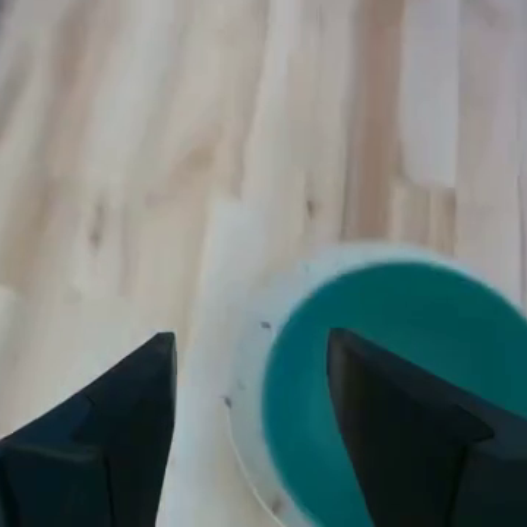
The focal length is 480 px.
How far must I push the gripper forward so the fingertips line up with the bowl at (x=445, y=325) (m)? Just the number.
0.151
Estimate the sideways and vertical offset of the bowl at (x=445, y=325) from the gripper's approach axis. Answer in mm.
right by 130 / down by 70
